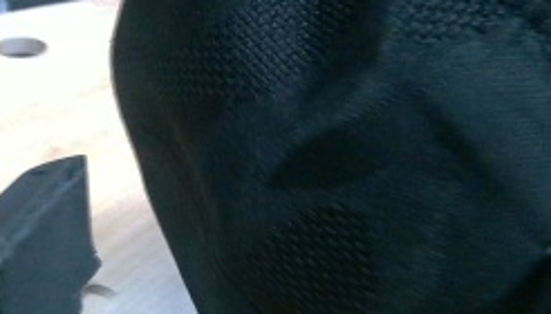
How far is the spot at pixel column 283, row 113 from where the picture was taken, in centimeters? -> It's roughly 8.8 cm from the lens.
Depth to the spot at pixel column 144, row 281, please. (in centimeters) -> It's 25.8 cm away.
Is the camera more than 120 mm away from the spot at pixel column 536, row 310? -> no
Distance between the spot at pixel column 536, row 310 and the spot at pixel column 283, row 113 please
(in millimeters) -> About 52 mm.
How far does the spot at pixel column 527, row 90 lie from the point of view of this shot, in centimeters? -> It's roughly 8.9 cm from the lens.
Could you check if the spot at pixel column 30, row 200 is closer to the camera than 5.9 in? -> yes
